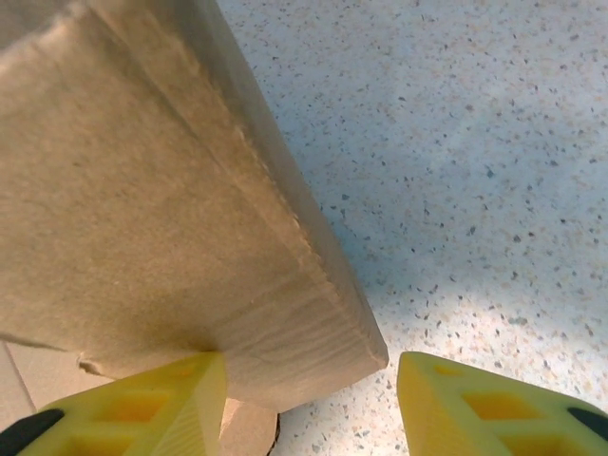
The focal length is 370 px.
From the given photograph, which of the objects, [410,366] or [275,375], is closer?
[410,366]

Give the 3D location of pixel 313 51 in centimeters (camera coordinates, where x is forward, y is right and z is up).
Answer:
(26.6, 0.6, 12.9)

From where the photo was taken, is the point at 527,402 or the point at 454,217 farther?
the point at 454,217

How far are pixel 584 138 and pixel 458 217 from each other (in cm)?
6.9

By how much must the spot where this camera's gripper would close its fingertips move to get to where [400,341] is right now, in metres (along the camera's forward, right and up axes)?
(0.091, 0.046, -0.020)

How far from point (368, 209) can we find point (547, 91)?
11.0cm

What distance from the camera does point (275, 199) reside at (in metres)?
0.063

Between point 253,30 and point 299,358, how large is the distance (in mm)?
276

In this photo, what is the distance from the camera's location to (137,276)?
0.068 metres

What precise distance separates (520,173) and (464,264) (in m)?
0.054

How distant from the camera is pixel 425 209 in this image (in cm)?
19.9

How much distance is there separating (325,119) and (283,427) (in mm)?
185

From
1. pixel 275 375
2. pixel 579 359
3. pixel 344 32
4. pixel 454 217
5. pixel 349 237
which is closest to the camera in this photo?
pixel 275 375

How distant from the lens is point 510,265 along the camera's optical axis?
17.4cm

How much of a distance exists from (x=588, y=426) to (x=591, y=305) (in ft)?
0.410

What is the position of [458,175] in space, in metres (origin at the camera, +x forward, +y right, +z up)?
(0.197, 0.081, 0.030)

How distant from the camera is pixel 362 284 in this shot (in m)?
0.200

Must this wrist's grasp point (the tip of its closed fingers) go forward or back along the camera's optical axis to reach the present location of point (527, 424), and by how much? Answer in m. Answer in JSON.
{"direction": "back", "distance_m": 0.034}

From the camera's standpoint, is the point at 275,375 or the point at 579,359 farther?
the point at 579,359

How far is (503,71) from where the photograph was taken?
0.668 feet

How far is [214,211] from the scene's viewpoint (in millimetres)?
61

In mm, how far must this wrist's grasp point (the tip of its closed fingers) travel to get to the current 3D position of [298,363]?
29

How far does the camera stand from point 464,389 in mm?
71

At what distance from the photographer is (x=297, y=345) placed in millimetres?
109

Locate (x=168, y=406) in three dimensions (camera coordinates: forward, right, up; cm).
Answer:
(6.6, -2.4, -3.1)

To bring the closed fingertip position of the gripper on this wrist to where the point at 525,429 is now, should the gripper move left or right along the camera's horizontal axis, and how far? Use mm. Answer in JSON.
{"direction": "right", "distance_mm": 33}

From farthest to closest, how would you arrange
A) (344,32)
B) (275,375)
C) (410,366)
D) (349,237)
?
(344,32), (349,237), (275,375), (410,366)
